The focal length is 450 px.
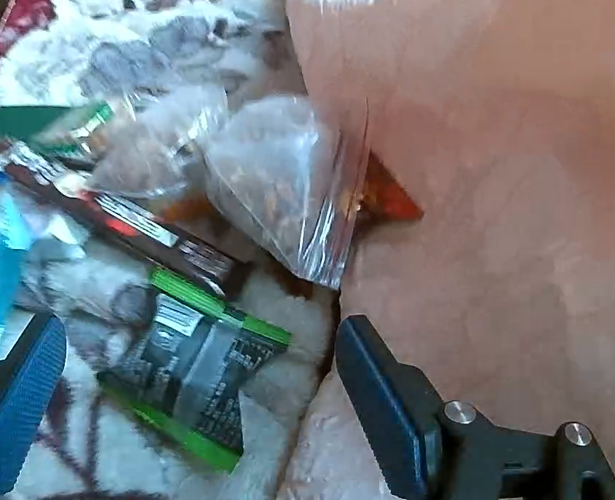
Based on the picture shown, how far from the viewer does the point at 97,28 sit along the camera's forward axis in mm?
320

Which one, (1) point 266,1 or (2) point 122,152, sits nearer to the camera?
(2) point 122,152

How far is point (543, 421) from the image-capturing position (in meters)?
0.108

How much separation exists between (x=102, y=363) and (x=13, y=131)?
0.170 m

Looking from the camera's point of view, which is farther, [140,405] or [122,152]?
[122,152]

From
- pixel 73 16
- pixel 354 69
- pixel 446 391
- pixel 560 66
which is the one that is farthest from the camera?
pixel 73 16

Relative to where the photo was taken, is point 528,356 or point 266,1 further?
point 266,1

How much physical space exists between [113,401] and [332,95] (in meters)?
0.177

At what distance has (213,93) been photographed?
201 millimetres

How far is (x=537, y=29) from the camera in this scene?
115mm

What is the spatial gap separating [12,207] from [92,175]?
0.140 ft

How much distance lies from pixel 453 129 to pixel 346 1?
7.4cm

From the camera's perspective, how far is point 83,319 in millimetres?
180

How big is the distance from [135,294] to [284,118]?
97 mm

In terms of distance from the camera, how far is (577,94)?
11.5cm

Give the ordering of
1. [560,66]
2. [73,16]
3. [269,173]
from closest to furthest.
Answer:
[560,66] → [269,173] → [73,16]

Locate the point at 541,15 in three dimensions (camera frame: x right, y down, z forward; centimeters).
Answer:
(7.7, -6.7, 11.2)

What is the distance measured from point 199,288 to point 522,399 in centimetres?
13.1

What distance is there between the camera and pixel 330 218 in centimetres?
17.5

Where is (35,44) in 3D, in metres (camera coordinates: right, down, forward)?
(-0.237, -0.186, 0.319)

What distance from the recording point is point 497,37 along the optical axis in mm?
126

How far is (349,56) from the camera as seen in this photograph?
0.191 m

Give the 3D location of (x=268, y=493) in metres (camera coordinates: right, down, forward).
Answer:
(-0.010, 0.093, 0.155)
